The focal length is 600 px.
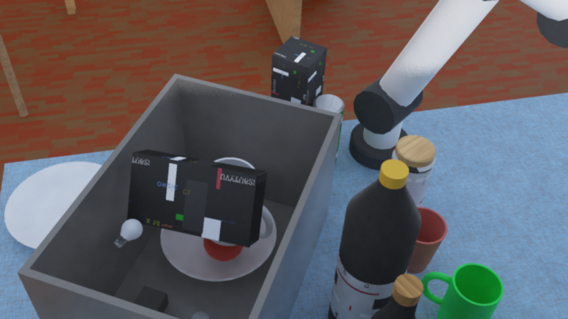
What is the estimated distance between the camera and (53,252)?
67.9cm

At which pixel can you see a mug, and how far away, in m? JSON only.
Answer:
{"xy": [471, 287], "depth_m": 0.856}

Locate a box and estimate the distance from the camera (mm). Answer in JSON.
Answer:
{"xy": [197, 197], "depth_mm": 740}

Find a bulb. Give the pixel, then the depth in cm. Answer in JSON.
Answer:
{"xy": [129, 231], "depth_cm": 74.7}

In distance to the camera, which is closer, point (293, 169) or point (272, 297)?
point (272, 297)

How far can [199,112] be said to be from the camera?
3.022ft

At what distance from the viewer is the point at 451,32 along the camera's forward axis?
2.747ft

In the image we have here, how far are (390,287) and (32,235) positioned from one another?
1.837 ft

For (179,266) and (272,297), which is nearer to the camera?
(272,297)

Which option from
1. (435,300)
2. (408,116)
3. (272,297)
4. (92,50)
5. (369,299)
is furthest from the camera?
(92,50)

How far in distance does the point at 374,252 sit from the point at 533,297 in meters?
0.366

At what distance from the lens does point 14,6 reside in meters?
2.647

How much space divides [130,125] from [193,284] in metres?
1.335

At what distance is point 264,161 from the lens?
0.949 metres

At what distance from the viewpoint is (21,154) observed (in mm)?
1994

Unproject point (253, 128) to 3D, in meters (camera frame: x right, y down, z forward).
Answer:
(-0.046, -0.047, 0.907)

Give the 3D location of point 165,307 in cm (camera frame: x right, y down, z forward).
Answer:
(-17.0, 21.2, 85.2)

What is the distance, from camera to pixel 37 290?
651mm

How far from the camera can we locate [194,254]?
3.006ft

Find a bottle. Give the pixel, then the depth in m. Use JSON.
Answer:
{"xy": [374, 244], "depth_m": 0.667}

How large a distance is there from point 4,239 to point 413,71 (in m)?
0.690
